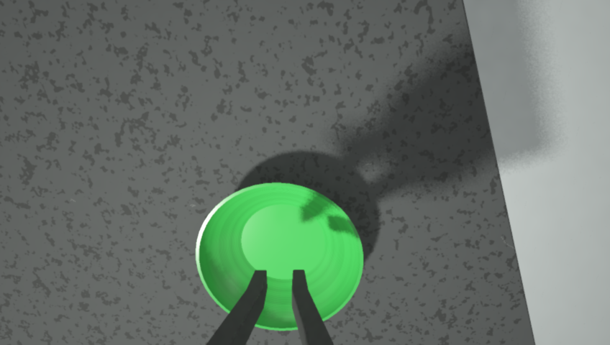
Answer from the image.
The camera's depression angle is 74 deg.
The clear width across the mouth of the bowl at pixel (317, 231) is 10.6 centimetres.
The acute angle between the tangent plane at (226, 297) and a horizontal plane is 58 deg.
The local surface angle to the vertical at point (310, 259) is 90 deg.
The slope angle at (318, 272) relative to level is 38 deg.
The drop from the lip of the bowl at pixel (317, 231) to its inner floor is 2.5 centimetres.
